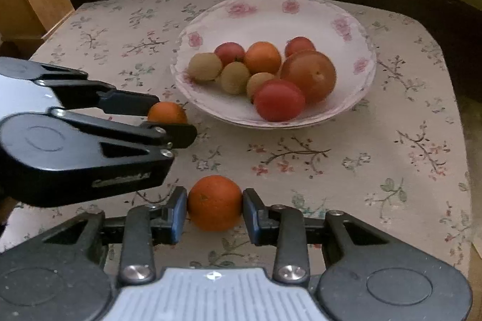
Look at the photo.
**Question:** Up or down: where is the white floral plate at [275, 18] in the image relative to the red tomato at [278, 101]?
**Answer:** up

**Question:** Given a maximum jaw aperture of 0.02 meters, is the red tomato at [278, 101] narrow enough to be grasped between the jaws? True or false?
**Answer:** False

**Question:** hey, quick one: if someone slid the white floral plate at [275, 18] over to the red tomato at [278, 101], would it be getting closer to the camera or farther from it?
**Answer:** closer

